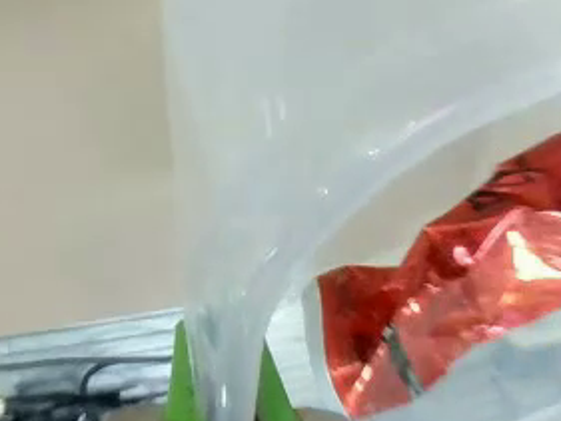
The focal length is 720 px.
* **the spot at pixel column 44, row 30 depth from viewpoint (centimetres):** 30
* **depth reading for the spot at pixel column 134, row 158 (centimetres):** 37
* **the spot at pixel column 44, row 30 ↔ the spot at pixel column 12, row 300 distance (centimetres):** 19
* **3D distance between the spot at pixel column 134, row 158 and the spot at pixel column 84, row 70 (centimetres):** 6
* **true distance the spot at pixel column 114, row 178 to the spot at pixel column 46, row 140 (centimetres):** 5
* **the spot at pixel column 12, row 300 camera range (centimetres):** 42
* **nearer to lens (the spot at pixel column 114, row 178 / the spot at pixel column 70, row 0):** spot at pixel column 70, row 0
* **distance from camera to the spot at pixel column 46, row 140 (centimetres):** 34
